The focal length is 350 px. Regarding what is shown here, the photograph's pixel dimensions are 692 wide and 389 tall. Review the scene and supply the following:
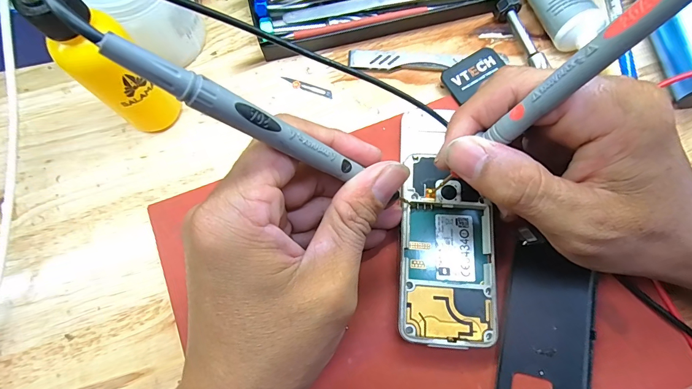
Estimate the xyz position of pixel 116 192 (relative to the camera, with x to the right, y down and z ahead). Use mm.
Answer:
(-141, -1, 215)

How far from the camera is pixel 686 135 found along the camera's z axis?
0.731ft

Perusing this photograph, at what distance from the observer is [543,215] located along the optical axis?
134mm

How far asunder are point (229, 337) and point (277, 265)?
0.03 m

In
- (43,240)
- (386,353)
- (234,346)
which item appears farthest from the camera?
(43,240)

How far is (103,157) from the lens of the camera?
220 millimetres

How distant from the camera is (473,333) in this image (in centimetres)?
17.0

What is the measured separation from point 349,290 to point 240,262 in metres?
0.04

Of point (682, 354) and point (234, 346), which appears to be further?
point (682, 354)

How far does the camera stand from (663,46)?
226 mm

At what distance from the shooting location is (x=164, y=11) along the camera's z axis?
20.5cm

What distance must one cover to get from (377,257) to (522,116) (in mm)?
103

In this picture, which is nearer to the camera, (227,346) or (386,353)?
(227,346)

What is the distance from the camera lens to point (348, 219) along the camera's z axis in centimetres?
14.0

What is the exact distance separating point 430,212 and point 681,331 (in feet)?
0.47

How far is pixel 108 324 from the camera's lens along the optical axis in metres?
0.19

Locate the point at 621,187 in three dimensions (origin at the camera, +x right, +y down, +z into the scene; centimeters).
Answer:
(10.2, -0.3, 13.0)

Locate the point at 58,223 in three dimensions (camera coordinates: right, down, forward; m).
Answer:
(-0.172, 0.017, 0.210)

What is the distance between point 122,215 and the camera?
0.21m

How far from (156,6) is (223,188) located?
0.487 ft

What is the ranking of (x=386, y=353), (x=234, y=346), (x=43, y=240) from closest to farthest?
(x=234, y=346) → (x=386, y=353) → (x=43, y=240)

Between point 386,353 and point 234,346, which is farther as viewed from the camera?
point 386,353

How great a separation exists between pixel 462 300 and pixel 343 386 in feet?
0.24
